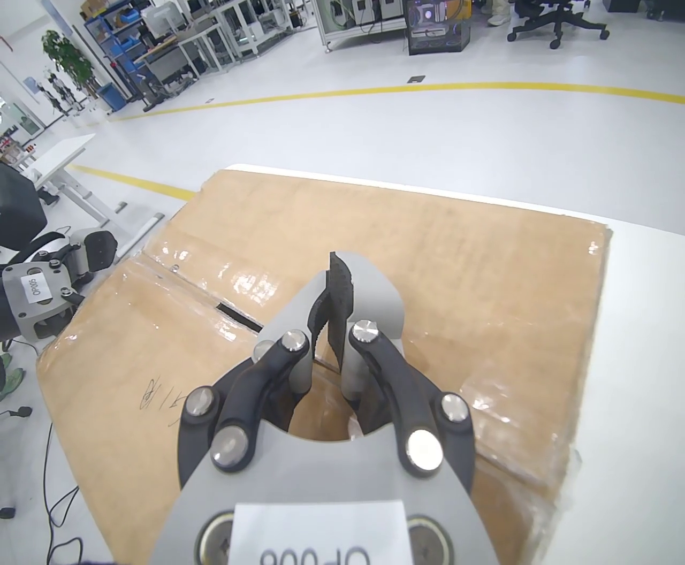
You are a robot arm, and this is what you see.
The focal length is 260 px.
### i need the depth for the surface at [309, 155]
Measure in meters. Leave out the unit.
1.718

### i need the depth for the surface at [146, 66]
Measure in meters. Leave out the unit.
3.651

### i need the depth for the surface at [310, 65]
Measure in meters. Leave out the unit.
2.714

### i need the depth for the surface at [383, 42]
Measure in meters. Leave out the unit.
2.464

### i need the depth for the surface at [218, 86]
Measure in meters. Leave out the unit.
3.372

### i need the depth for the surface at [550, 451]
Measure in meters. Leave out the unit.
0.078

